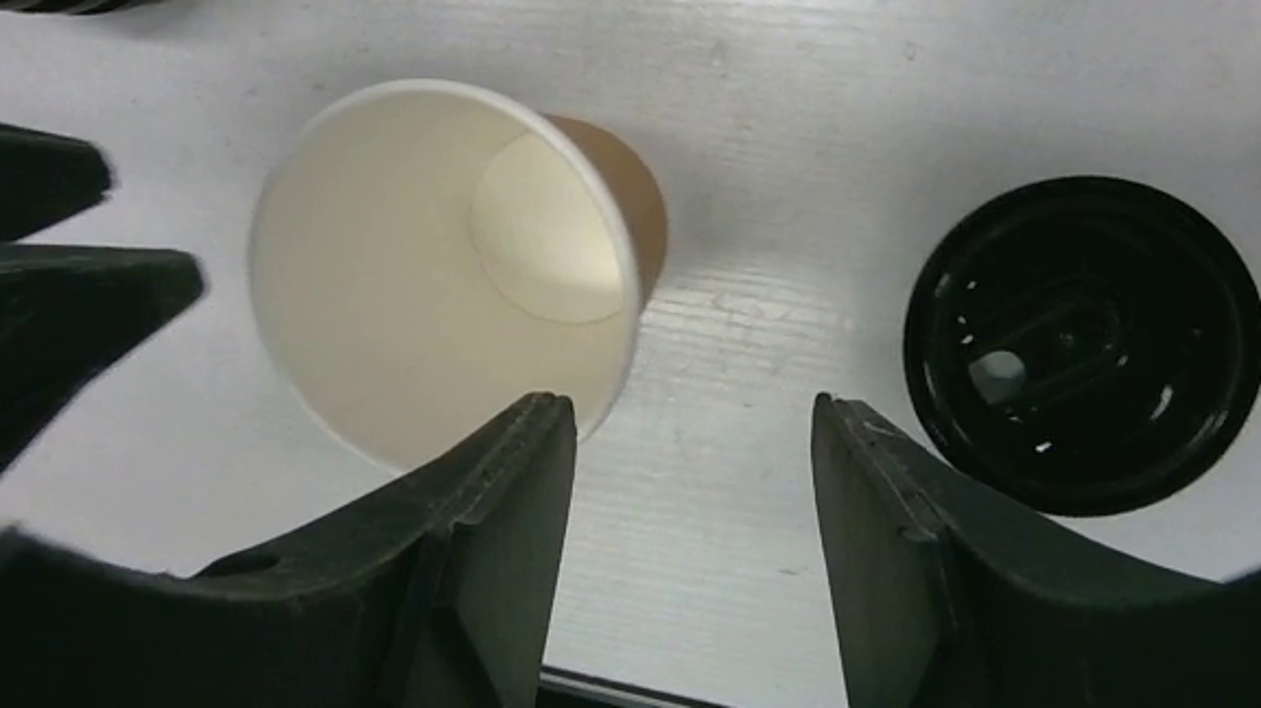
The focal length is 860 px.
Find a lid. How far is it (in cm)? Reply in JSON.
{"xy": [1085, 337], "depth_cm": 23.8}
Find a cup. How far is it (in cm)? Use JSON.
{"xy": [460, 248], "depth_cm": 26.4}
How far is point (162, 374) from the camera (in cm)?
31.2
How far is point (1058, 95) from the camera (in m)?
0.23
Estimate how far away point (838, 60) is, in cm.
24.1
